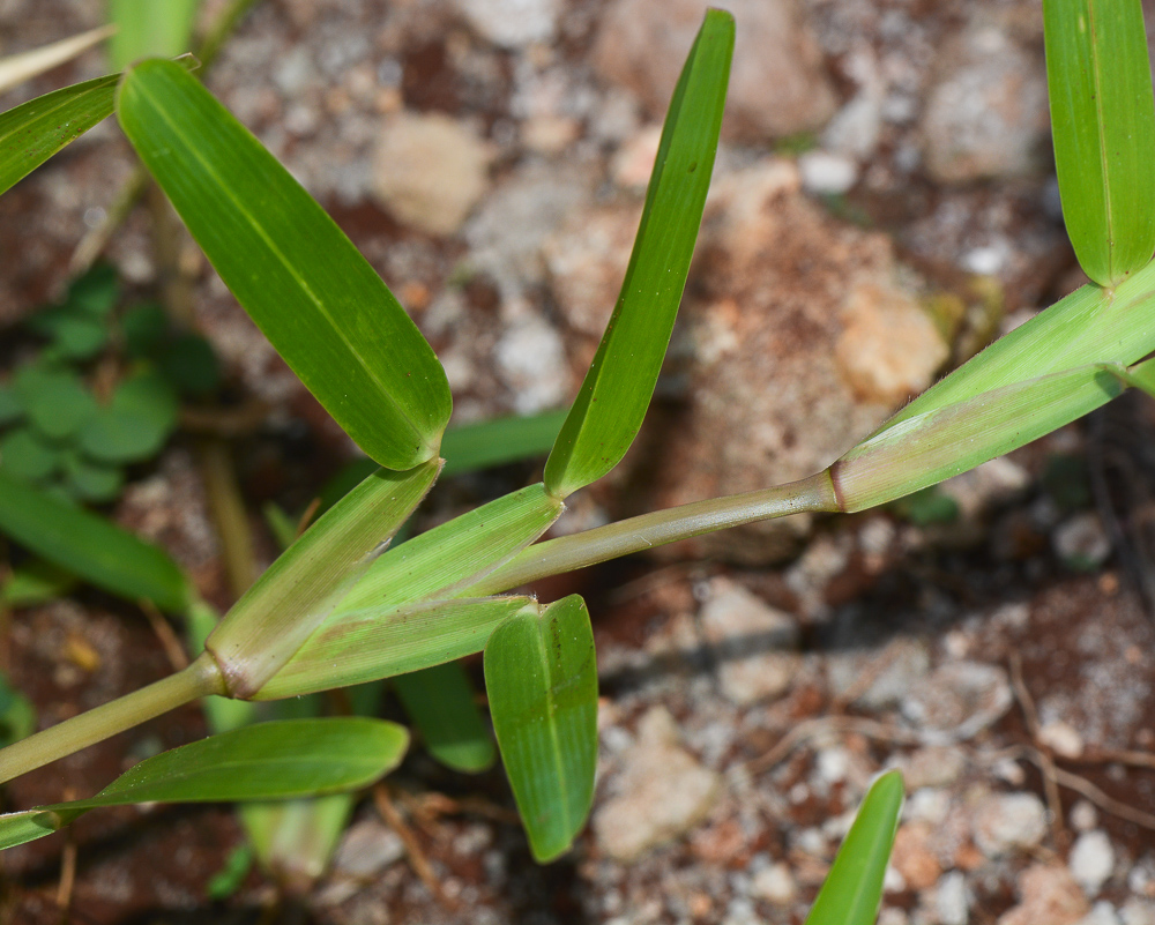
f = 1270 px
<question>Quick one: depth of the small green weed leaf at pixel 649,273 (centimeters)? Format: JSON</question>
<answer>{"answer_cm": 9.6}</answer>
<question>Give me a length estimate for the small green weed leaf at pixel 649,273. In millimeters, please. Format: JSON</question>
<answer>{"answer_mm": 38}</answer>
